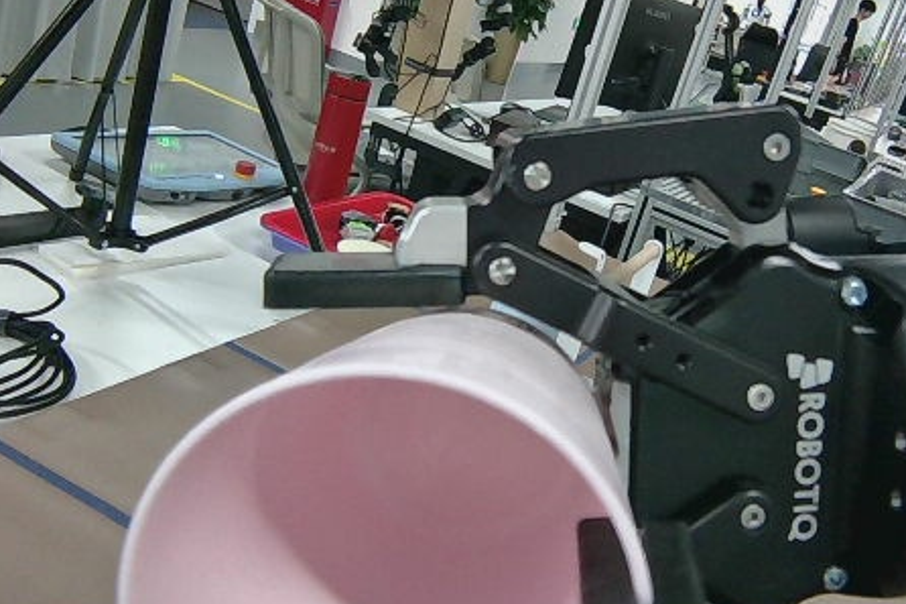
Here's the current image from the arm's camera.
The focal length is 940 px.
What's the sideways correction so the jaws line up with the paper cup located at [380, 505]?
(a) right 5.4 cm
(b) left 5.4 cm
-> (b)
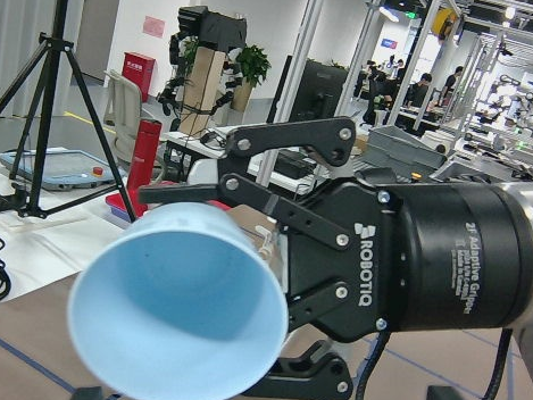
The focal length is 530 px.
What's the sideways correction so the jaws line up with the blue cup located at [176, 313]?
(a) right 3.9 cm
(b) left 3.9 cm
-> (b)
